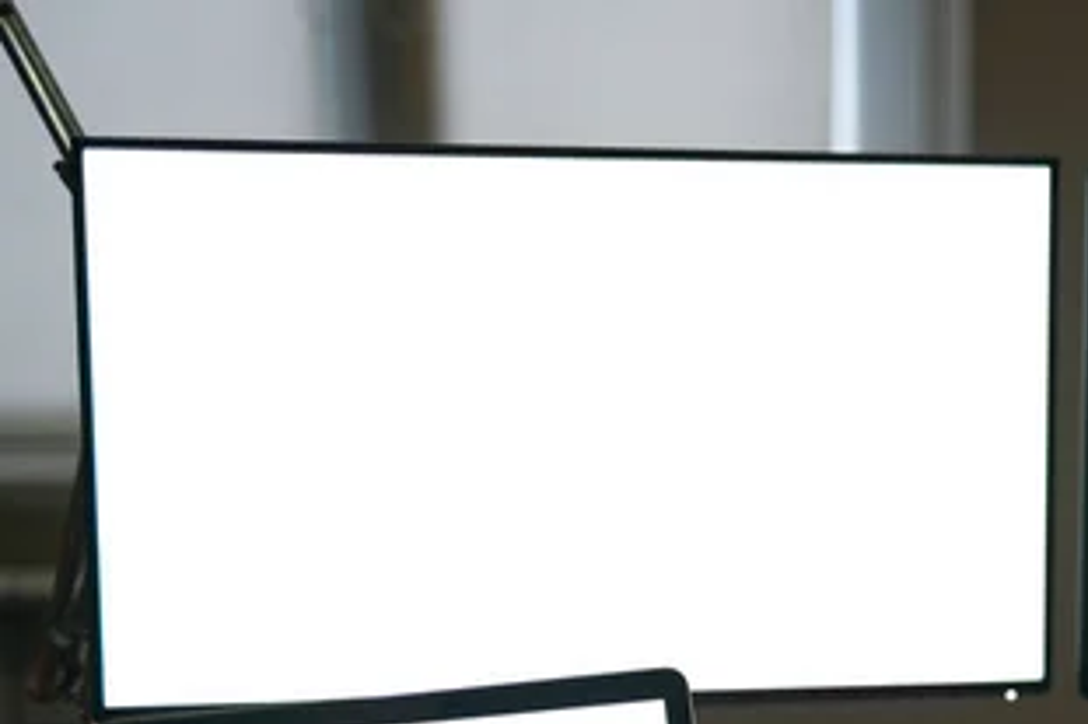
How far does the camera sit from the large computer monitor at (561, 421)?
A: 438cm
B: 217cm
B
